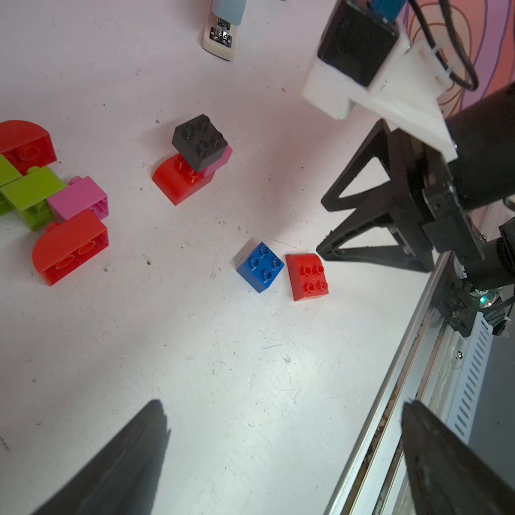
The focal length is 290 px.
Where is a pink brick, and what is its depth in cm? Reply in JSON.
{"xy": [83, 195], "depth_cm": 20.5}
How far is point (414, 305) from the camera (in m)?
0.38
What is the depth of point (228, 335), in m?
0.25
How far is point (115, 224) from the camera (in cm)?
23.9
